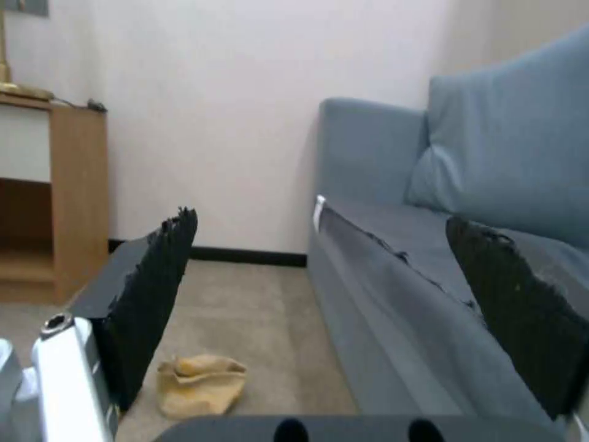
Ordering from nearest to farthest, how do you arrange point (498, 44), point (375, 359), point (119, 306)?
point (119, 306)
point (375, 359)
point (498, 44)

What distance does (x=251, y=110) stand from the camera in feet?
4.156

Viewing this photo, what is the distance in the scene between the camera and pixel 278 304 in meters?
1.083

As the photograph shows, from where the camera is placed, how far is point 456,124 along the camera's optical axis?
1.051m

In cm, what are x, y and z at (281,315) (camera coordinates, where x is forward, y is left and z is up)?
(102.0, 4.5, -24.0)

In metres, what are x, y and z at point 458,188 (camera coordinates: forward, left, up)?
(0.978, -0.536, 0.083)

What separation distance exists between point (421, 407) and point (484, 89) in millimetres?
910

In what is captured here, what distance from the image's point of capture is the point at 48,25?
1111 millimetres

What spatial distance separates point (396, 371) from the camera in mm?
457

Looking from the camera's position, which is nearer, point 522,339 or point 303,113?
point 522,339

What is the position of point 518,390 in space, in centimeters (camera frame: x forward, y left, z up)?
(26.7, -20.1, -11.4)

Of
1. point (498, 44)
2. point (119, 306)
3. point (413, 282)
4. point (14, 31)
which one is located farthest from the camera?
point (498, 44)

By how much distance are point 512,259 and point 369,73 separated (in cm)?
135.6

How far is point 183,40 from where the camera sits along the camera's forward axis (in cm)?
119.2

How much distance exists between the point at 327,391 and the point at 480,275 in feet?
2.315

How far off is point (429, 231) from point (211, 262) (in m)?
0.929

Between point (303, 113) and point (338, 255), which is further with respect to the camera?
point (303, 113)

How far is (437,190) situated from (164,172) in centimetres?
107.0

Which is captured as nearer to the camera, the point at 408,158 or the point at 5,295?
the point at 5,295

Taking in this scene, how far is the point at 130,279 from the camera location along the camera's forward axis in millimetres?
82

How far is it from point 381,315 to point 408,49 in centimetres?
113.1

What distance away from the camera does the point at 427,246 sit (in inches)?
21.52

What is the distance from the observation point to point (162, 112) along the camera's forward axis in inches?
47.75
